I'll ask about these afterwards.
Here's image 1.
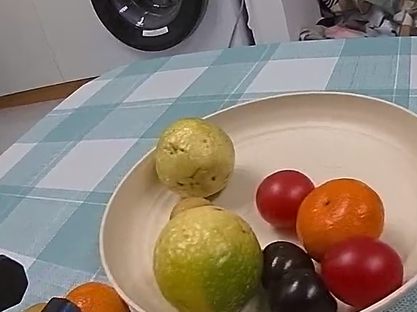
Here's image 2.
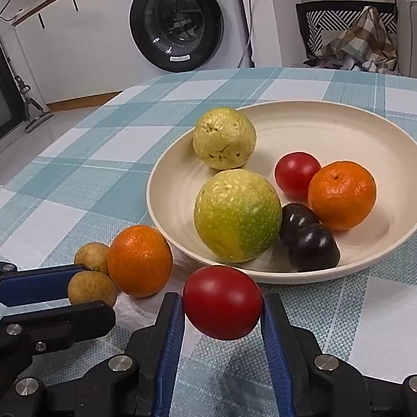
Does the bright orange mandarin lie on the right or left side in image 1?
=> right
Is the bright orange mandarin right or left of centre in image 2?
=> right
